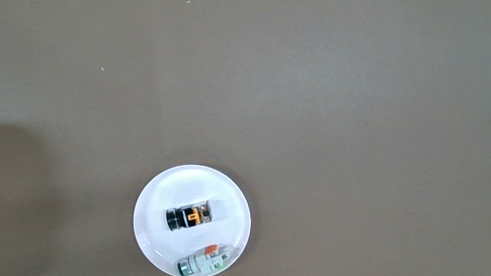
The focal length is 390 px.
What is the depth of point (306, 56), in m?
0.605
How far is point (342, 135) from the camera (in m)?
0.619
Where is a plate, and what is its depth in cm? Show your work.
Position in the image: (184, 185)
Edge pixels: (133, 221), (250, 221)
Size in pixels = 250 - 133 = 117 px
Actual size ≈ 18.5 cm
Distance = focal length × actual size / size in pixels = 390 × 18.5 / 117 = 61.7 cm
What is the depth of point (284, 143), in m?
0.620
